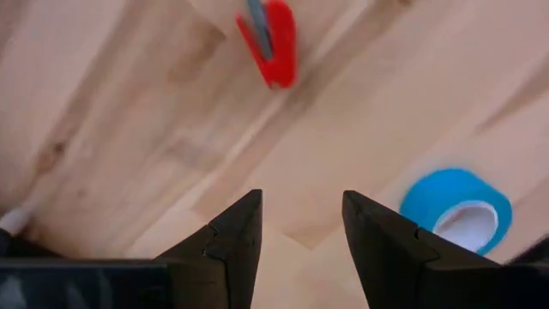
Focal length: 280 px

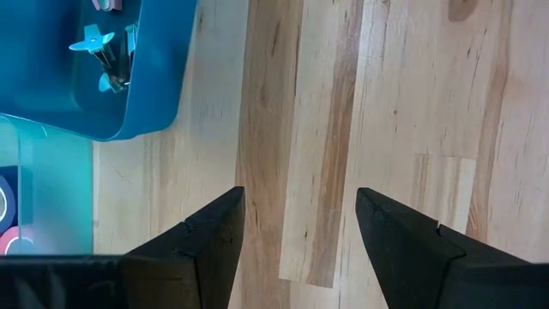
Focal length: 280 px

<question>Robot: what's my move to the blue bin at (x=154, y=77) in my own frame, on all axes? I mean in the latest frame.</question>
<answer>Left by 9.8 cm, up by 4.1 cm, forward by 10.9 cm.</answer>
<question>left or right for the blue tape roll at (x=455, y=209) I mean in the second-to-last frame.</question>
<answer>Right.</answer>
